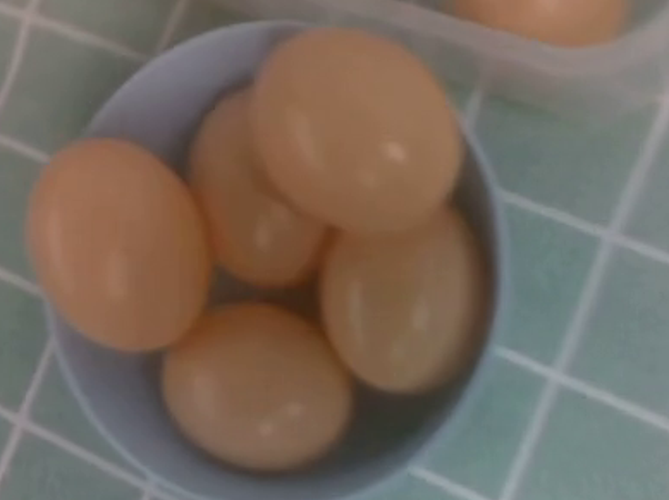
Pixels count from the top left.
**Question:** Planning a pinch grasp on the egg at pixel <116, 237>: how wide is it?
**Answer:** 0.041 m.

